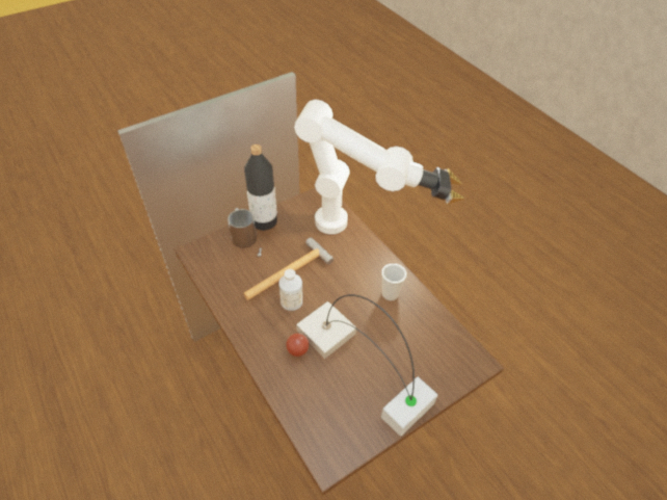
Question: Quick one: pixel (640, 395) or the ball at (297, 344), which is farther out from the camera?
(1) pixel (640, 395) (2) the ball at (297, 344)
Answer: (1) pixel (640, 395)

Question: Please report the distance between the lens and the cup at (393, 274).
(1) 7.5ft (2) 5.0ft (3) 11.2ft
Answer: (2) 5.0ft

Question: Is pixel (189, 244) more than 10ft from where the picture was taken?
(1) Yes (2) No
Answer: (2) No

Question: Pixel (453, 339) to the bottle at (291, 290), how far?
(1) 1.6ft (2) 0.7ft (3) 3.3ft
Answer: (1) 1.6ft

